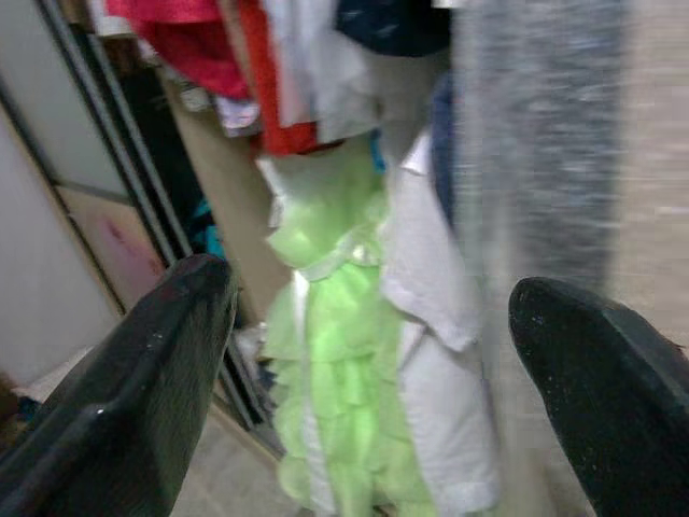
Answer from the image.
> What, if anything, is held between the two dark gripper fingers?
Nothing is being held.
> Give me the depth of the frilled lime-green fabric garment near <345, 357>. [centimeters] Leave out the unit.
68.9
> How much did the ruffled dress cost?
The photo cannot show its price.
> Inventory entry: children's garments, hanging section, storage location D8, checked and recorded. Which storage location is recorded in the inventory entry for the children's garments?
The recorded storage location is D8.
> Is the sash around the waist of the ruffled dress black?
No, the sash around the waist of the ruffled dress is white or very pale.
